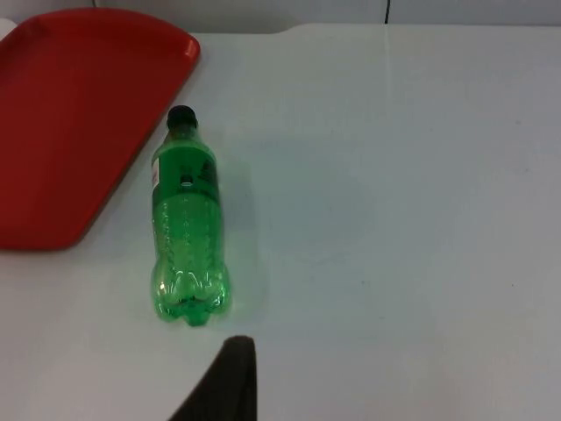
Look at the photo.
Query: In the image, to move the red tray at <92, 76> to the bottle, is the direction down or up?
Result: Down
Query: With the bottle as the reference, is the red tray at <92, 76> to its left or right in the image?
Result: Left
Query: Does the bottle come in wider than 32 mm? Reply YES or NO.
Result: YES
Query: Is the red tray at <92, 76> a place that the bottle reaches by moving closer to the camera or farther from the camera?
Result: Farther
